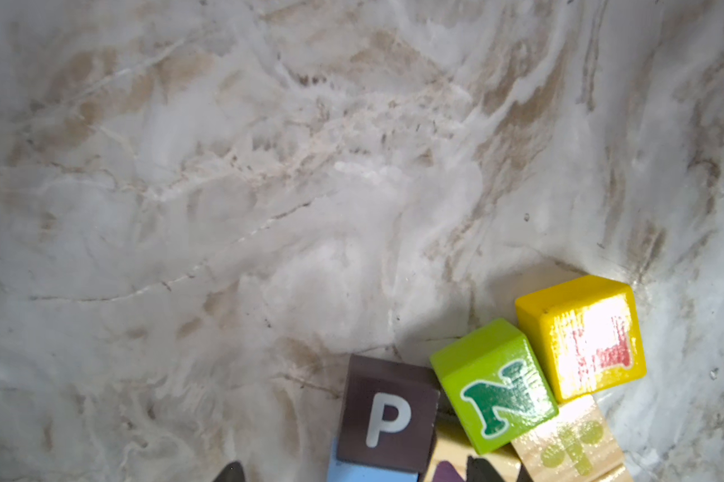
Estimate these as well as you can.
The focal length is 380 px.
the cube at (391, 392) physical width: 1.2 inches
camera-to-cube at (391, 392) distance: 4.7 inches
